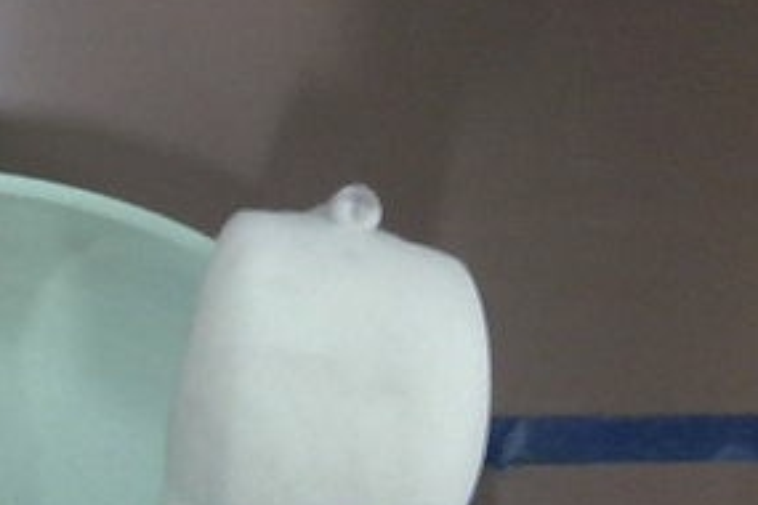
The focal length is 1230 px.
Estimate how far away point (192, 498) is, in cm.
15.8
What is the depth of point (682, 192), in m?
0.262
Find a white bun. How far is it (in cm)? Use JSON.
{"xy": [331, 413], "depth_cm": 15.0}
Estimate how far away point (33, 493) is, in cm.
25.1
